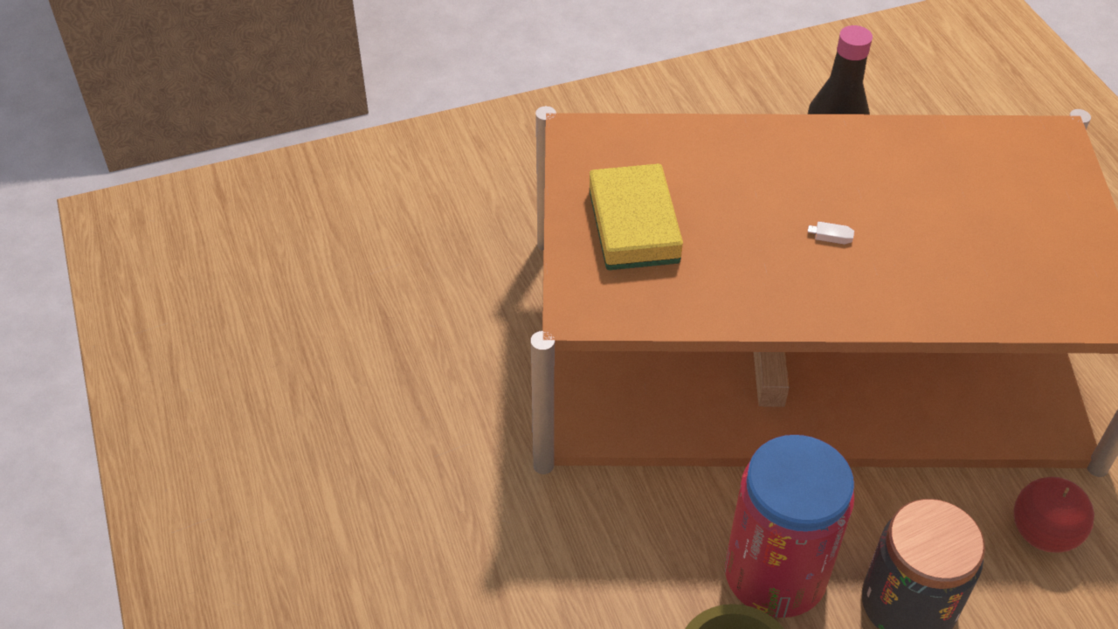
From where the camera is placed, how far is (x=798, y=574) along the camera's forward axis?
101.3 cm

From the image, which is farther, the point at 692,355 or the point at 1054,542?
the point at 692,355

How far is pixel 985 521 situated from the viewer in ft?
3.721

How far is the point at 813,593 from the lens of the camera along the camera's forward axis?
41.26 inches

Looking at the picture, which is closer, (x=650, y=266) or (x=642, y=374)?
(x=650, y=266)

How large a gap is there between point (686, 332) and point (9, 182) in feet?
5.765

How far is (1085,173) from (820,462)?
1.303 ft

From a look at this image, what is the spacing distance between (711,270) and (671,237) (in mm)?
45

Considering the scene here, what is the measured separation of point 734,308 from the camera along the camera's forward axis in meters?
1.056

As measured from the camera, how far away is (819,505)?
970mm

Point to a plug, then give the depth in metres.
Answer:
(831,232), 1.101 metres

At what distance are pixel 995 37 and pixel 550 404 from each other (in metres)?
0.830

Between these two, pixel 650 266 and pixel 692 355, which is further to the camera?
pixel 692 355

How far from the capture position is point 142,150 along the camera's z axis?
238.3 centimetres

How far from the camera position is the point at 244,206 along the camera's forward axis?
1.380 metres

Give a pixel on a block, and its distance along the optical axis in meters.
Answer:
(771, 378), 1.179 meters

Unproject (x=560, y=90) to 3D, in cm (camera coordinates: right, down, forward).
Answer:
(0.2, -25.9, 150.5)

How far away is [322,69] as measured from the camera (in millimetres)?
2388

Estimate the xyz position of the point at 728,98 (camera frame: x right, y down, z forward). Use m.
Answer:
(0.195, -0.249, 1.497)
